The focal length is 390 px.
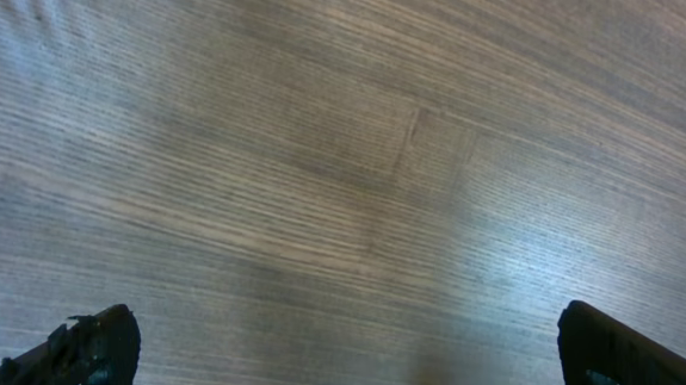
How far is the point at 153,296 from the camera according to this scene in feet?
0.601

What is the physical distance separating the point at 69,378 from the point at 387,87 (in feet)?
0.560

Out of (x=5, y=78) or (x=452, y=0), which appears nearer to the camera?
(x=5, y=78)

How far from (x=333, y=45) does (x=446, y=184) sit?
0.094 meters

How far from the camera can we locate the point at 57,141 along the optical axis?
169 mm

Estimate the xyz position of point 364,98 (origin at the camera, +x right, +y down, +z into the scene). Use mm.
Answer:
(11, -48, 196)

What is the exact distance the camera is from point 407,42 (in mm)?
198

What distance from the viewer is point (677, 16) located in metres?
0.235

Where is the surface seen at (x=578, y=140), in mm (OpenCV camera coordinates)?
(142, -32, 227)

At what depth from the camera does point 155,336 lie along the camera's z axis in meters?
0.185

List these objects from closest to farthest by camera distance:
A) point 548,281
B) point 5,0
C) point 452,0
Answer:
point 5,0, point 452,0, point 548,281

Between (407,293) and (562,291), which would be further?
(562,291)

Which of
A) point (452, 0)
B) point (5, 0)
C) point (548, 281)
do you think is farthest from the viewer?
point (548, 281)

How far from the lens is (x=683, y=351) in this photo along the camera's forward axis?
0.860ft

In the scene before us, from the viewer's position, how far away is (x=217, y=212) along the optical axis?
0.610ft

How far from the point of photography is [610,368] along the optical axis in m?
0.071

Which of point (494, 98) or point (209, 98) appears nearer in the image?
point (209, 98)

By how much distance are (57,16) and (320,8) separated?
0.112 metres

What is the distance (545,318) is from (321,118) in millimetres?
135

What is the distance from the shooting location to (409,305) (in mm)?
212

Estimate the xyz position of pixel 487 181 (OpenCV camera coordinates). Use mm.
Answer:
(82, -6, 216)

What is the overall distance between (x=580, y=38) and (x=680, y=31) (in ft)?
0.259

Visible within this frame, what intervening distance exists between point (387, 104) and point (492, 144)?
0.216ft
